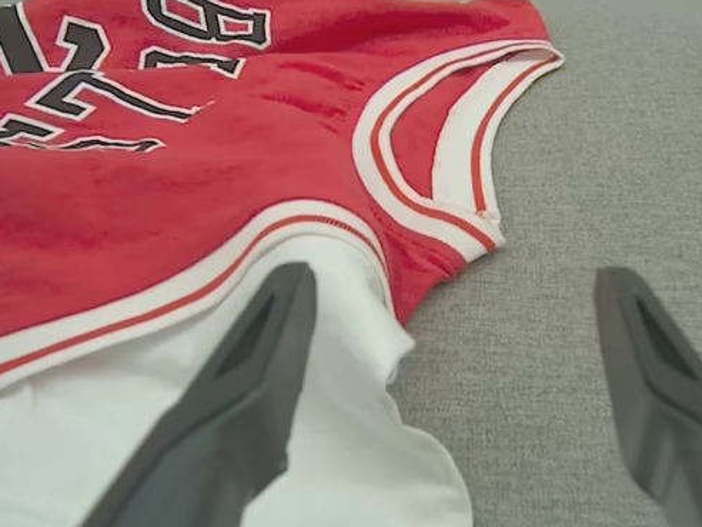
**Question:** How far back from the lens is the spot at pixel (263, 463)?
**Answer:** 8.6 centimeters

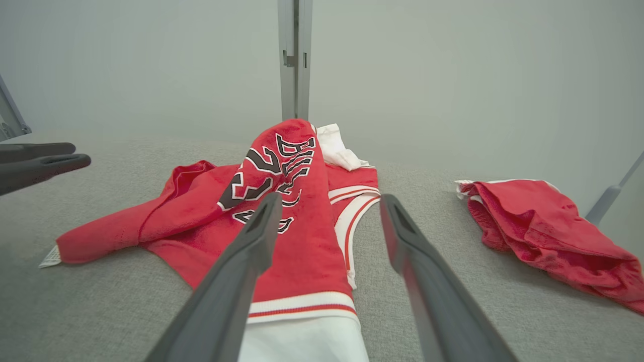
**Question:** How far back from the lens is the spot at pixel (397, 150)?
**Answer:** 73.3 centimeters

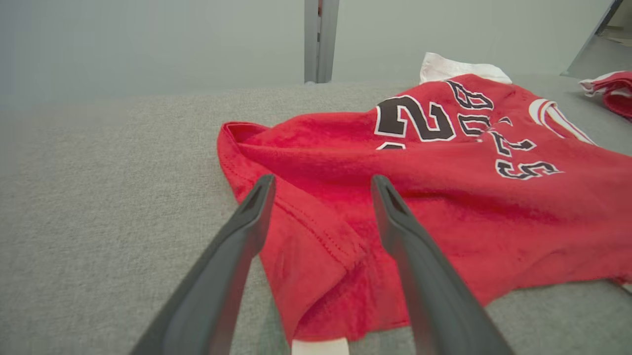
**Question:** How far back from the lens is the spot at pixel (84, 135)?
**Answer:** 22.4 centimeters

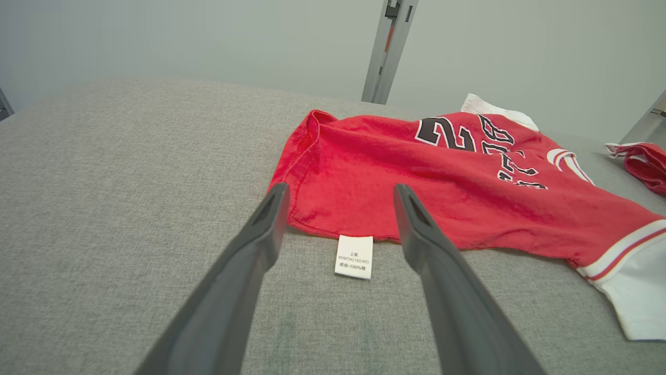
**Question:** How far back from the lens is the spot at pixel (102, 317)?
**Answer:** 14.0 centimeters

